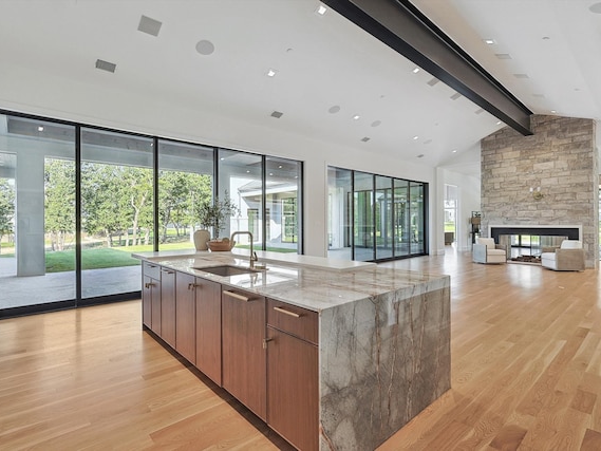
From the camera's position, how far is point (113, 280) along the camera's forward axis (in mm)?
5390

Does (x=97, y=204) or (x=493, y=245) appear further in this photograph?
(x=493, y=245)

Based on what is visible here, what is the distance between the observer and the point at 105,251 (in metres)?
5.28

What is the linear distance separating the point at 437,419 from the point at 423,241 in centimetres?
1020

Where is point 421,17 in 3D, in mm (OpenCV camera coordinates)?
(1657, -2830, 4551)

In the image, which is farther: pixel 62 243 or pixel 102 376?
pixel 62 243

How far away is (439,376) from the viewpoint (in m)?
2.28

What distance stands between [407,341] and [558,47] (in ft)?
17.5

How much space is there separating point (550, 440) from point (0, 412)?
3.34 metres

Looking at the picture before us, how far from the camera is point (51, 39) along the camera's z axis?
400 centimetres

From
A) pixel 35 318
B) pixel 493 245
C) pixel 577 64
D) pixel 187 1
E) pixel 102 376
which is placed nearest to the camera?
pixel 102 376

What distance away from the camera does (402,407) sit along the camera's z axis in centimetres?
196

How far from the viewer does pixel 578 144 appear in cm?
875

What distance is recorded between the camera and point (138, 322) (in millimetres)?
4175

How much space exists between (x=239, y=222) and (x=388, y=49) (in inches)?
157

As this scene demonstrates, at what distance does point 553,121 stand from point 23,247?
12042mm

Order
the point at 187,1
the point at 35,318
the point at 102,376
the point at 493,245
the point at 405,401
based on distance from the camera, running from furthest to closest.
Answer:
the point at 493,245 → the point at 35,318 → the point at 187,1 → the point at 102,376 → the point at 405,401

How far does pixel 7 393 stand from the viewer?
251cm

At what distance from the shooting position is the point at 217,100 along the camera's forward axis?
5693 millimetres

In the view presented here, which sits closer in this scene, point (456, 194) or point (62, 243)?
point (62, 243)

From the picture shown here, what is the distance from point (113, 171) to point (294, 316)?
4.84 metres

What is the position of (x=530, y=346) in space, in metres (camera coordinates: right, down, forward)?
(2.23, 1.18, 3.19)

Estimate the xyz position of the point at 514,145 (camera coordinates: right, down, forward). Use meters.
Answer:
(6.41, -2.40, 9.88)
